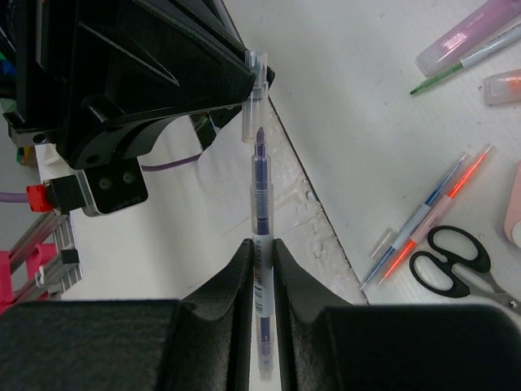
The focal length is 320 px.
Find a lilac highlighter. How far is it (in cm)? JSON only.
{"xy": [494, 14], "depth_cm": 25.5}
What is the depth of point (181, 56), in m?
0.120
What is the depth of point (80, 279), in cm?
61.9
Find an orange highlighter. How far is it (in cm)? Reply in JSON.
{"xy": [445, 203], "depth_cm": 27.1}
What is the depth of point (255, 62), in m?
0.111
